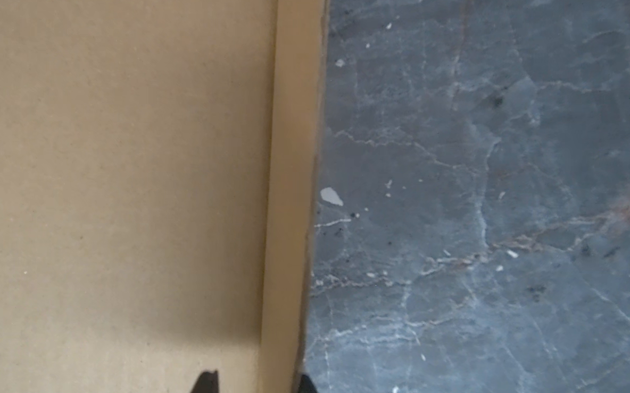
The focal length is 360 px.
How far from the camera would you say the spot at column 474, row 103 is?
~147 mm.

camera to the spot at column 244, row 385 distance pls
~128 mm.

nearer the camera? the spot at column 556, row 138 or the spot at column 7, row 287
The spot at column 7, row 287.

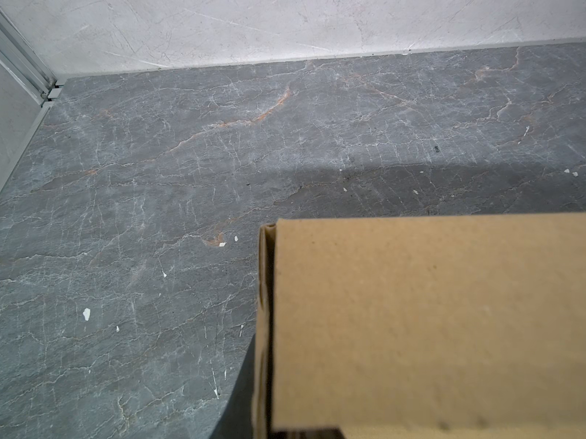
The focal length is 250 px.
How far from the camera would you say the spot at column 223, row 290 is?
~221 mm.

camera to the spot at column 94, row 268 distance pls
~228 mm.

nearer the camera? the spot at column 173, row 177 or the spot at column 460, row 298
The spot at column 460, row 298.

